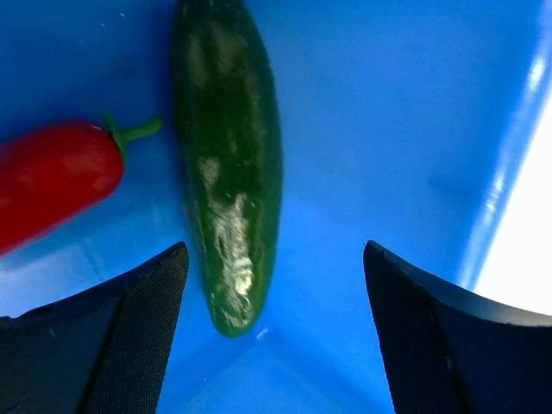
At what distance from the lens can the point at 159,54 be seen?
0.131 metres

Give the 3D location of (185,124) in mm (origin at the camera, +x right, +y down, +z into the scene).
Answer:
(-38, -35, 137)

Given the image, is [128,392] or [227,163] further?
[227,163]

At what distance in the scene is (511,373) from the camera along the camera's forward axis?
0.057 meters

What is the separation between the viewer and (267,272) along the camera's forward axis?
0.175 m

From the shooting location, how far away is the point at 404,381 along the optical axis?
102 mm

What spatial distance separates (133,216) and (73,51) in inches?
2.70

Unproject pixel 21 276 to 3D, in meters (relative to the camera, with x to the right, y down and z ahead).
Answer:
(-0.099, 0.026, 0.129)

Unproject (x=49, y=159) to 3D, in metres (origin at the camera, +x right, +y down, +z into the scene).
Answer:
(-0.072, -0.016, 0.105)

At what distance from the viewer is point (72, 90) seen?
11.6 cm

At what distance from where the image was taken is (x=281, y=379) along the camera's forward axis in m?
0.255

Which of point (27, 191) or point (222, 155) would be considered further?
point (222, 155)

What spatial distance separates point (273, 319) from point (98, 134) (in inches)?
7.49

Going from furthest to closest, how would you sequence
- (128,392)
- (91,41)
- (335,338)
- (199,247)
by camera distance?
(335,338) > (199,247) > (91,41) > (128,392)

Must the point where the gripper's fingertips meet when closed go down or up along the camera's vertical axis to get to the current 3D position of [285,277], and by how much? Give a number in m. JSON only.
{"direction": "down", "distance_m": 0.027}

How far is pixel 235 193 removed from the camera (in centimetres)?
14.8

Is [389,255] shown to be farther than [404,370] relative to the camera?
Yes

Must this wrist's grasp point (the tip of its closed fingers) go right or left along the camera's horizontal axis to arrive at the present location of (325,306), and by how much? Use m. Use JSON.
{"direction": "right", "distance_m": 0.031}

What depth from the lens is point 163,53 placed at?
0.131 m

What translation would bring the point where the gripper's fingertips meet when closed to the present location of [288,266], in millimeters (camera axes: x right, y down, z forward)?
(8, 19, 67)

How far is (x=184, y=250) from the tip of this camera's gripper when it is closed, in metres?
0.039

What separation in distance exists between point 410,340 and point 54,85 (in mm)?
139

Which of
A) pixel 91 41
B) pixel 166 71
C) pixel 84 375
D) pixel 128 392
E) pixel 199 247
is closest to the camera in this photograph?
pixel 84 375

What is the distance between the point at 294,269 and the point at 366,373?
0.083m

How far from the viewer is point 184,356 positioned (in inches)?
8.47

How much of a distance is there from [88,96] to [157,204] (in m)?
0.055
